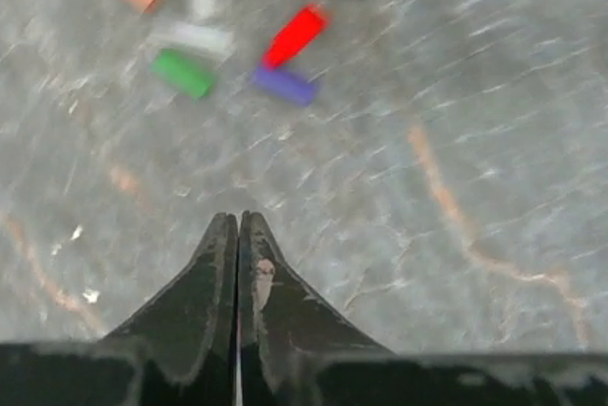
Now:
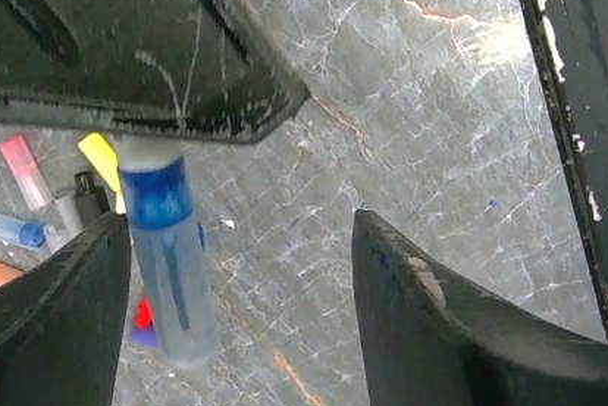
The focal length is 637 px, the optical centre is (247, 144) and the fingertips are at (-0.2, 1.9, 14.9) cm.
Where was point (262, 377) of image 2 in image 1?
[388, 157]
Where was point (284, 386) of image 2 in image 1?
[410, 171]
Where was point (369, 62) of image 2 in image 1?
out of view
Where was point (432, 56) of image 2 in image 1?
out of view
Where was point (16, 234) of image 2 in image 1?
out of view
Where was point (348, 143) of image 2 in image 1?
out of view
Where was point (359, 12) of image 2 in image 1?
out of view
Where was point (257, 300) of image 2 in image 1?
[412, 60]
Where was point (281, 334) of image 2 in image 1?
[427, 107]
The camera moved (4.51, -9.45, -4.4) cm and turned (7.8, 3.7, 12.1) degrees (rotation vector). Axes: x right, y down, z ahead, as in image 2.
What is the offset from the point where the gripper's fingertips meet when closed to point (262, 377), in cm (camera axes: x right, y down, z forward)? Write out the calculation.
In image 1: (388, 157)
Lens distortion: small
Without the rotation = (388, 157) rotated by (-7.8, -3.7, -12.1) degrees = (355, 218)
Disparity in y = 218 - 377 = -159 px
Pixels from centre = 218 - 144 = 74 px
Depth = (focal length · move down - pixels from centre · move ahead) / disparity = (637 · (-9.45) - 74 · (-4.4)) / (-159) = (-6019.65 - (-325.6)) / (-159) = -5694.05 / (-159) = 35.8 cm
Right of the camera = (x - centre x) · depth / focal length = (262 - 247) · 35.8 / 637 = 0.8 cm
Down from the camera = (y - centre y) · depth / focal length = (377 - 144) · 35.8 / 637 = 13.1 cm
Offset = (right, down, depth) - fingertips = (0.8, 13.1, 35.8) - (-0.2, 1.9, 14.9) = (1.0, 11.2, 20.9) cm
Between the fingers? no
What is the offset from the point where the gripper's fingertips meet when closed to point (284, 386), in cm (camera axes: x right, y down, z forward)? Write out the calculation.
In image 1: (410, 171)
Lens distortion: small
Without the rotation = (410, 171) rotated by (-7.8, -3.7, -12.1) degrees = (380, 227)
Disparity in y = 227 - 386 = -159 px
Pixels from centre = 227 - 144 = 83 px
Depth = (focal length · move down - pixels from centre · move ahead) / disparity = (637 · (-9.45) - 83 · (-4.4)) / (-159) = (-6019.65 - (-365.2)) / (-159) = -5654.45 / (-159) = 35.6 cm
Right of the camera = (x - centre x) · depth / focal length = (284 - 247) · 35.6 / 637 = 2.1 cm
Down from the camera = (y - centre y) · depth / focal length = (386 - 144) · 35.6 / 637 = 13.5 cm
Offset = (right, down, depth) - fingertips = (2.1, 13.5, 35.6) - (-0.2, 1.9, 14.9) = (2.3, 11.6, 20.7) cm
Between the fingers? no
